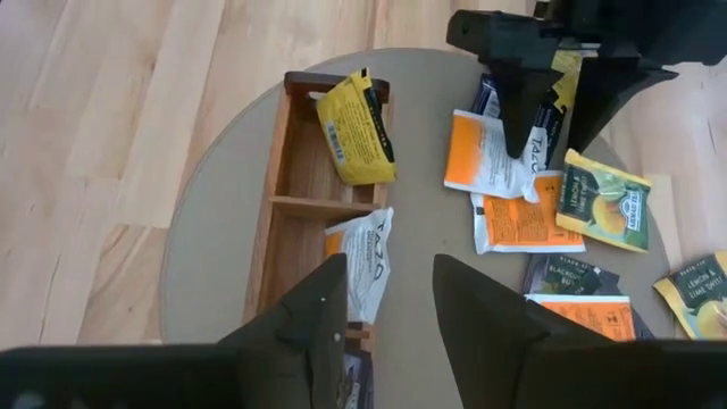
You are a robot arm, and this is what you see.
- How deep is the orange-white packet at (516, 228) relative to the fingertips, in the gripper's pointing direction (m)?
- approx. 0.157 m
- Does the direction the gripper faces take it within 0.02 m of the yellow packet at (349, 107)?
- no
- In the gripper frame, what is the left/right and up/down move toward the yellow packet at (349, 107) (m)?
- left 0.018 m, then up 0.033 m
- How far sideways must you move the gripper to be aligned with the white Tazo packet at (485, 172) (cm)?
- right 8.6 cm
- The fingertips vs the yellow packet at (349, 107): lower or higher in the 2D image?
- lower
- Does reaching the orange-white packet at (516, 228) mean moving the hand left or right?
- right
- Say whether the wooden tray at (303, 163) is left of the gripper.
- yes
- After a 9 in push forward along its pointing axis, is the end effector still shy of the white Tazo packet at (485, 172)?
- no
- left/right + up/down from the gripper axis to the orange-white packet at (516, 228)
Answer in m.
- right 0.107 m, then down 0.057 m
